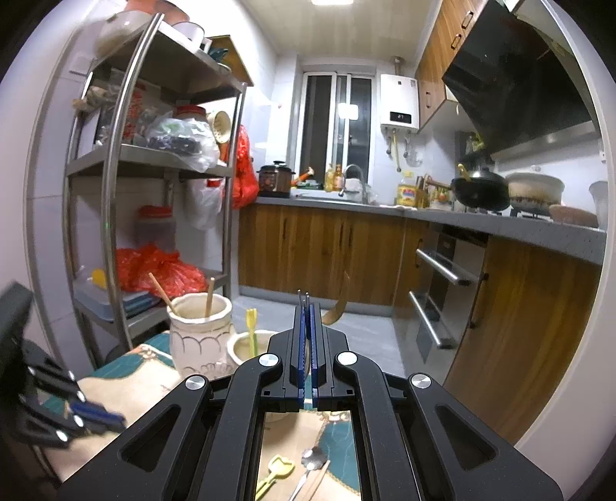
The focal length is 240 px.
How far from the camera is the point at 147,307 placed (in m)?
0.54

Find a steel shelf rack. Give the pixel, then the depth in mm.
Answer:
(109, 192), 361 mm

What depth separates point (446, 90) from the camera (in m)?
1.02

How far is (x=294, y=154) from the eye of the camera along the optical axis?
2195 mm

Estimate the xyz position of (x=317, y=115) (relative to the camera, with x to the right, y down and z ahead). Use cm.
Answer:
(9.5, -141.0, 210.8)

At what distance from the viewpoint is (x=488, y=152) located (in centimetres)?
104.7

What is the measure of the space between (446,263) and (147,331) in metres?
1.01

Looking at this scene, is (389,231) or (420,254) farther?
(389,231)

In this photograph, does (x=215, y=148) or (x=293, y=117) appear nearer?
(x=215, y=148)

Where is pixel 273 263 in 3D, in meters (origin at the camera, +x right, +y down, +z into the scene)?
(-0.254, 0.065, 1.737)

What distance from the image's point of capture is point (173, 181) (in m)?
0.94

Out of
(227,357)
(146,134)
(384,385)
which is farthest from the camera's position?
(146,134)

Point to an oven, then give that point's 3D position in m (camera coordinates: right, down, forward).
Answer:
(443,285), at (0.485, 0.111, 0.750)

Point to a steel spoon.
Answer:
(314,461)

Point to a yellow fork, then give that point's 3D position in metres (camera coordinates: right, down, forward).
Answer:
[251,328], at (-0.070, 0.090, 0.277)

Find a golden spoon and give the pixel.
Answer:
(339,305)

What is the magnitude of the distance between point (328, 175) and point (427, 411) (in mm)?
2216

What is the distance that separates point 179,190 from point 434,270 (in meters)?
1.22

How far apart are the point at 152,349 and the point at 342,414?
12.96 inches

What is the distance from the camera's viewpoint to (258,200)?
5.406 ft

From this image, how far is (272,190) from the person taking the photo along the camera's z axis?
1.74 meters

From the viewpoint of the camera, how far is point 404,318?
4.087 feet
